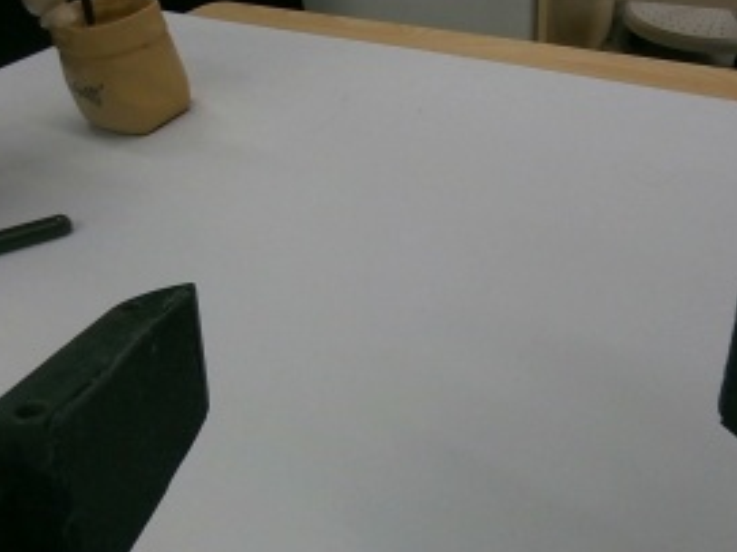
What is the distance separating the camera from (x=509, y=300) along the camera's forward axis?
0.851 feet

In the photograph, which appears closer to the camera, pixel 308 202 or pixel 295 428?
pixel 295 428

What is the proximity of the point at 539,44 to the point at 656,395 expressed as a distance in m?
0.391

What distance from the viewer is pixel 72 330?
28.6 centimetres

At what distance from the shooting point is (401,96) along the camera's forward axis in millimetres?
425

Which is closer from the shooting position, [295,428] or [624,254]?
[295,428]

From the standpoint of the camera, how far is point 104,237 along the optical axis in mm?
340

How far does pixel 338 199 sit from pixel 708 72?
316 mm

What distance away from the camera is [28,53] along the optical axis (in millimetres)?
1023

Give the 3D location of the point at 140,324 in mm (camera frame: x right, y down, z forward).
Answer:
(-30, 6, 80)

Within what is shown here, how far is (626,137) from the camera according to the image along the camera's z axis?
34.5cm

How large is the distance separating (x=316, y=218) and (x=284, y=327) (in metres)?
0.081

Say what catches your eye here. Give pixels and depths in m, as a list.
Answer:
- brush handle (88, 1): 0.415 m
- cup (126, 61): 0.398 m

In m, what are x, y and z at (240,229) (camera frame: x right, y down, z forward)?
(-0.069, -0.025, 0.329)

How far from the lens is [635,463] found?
0.639 feet

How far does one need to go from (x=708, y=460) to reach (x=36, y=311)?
11.82 inches

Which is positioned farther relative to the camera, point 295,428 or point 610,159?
point 610,159

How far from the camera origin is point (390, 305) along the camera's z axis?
26.8 cm
